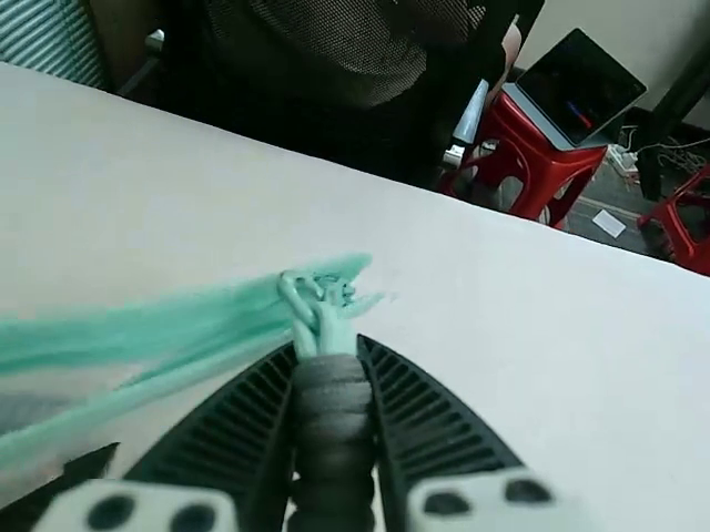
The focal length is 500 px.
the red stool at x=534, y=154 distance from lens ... 139.0 centimetres.
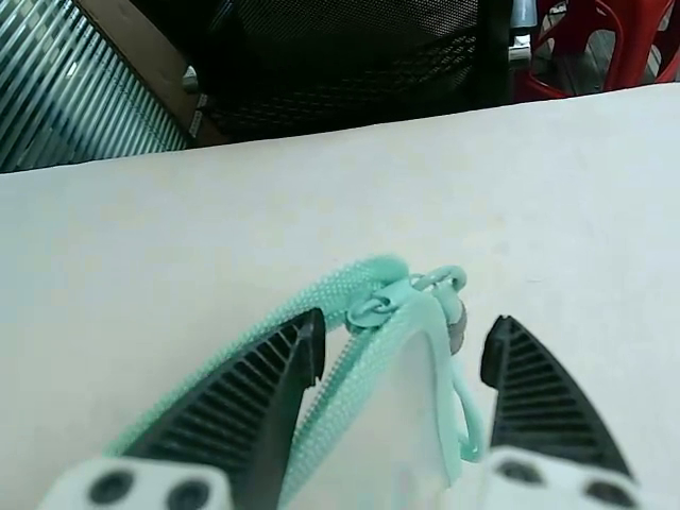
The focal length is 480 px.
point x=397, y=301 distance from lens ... 15.3 centimetres.
